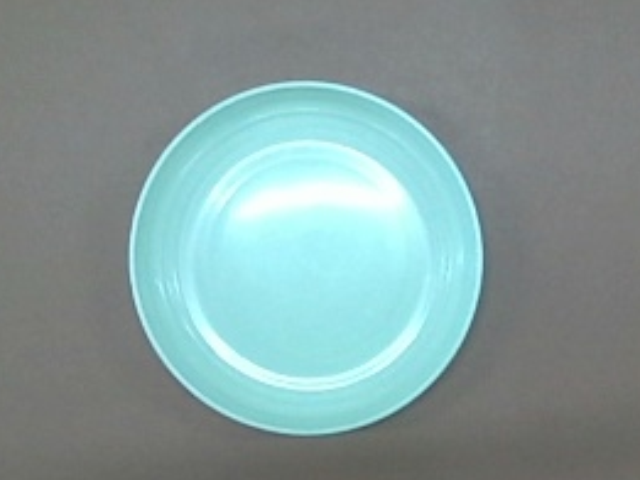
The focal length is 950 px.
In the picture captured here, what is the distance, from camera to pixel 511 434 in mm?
552

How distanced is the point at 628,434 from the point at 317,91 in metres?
0.27

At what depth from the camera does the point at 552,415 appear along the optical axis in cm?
55.1

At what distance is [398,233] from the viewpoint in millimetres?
553

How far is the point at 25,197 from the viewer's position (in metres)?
0.57

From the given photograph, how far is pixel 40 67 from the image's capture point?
57.1 centimetres

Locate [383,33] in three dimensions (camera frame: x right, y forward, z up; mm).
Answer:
(37, 563, 117)

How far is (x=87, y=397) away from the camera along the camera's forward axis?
22.20 inches

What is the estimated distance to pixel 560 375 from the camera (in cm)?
55.2

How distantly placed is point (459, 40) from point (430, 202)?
0.10m

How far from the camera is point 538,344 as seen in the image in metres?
0.55

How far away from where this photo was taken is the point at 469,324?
0.55 metres

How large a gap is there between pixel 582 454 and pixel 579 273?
108 millimetres

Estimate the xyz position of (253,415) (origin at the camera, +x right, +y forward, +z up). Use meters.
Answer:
(-0.038, 0.538, -0.101)

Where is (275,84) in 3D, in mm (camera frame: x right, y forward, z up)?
(-25, 564, 88)

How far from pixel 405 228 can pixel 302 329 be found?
0.273 ft

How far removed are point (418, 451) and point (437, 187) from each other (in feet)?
0.51

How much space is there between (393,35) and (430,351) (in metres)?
0.18
